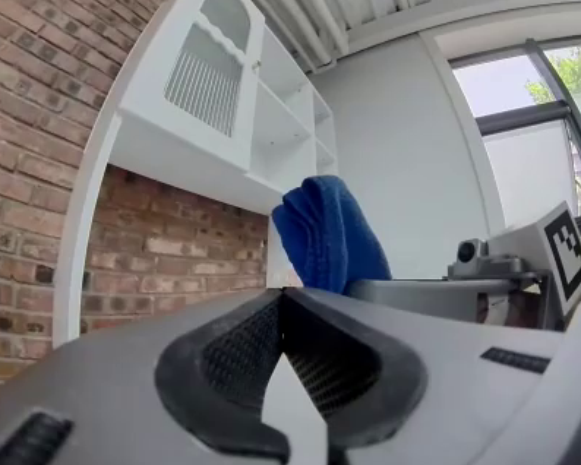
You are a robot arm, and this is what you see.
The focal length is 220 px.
1. Find the real distance, not the image one, between the spot at pixel (310, 67) and the spot at pixel (261, 220).
131.6 cm
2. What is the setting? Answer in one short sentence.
It is an indoor room with a brick wall, a white cabinet and a large window.
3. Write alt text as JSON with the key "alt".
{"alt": "Wrist camera view of a black gripper in front of a blue cloth, with a white cabinet and a brick wall behind"}
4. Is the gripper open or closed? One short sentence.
The gripper's fingers look closed, with their tips together.
